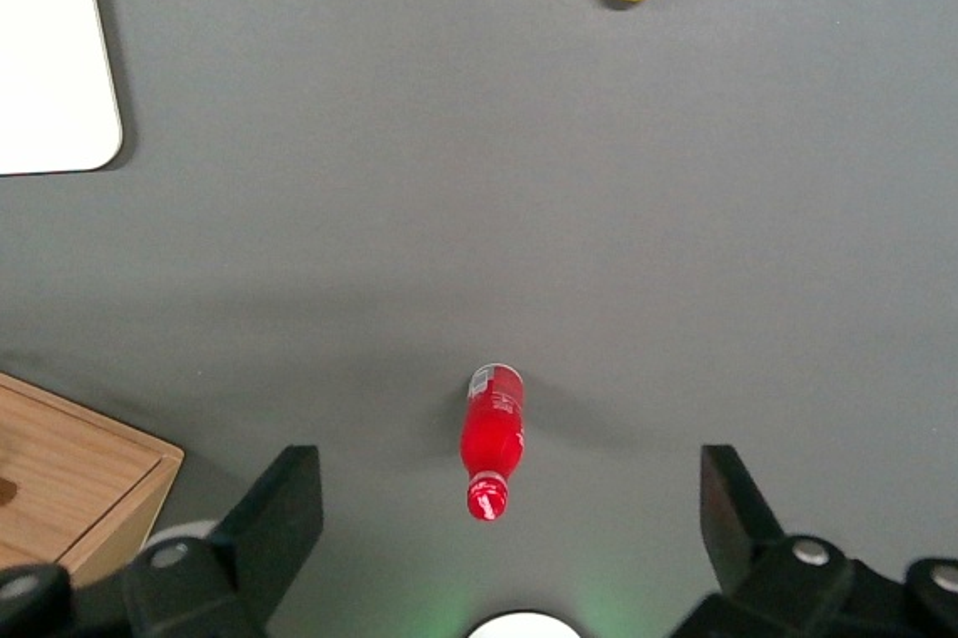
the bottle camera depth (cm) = 50.5
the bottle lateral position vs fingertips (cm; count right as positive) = -3.1
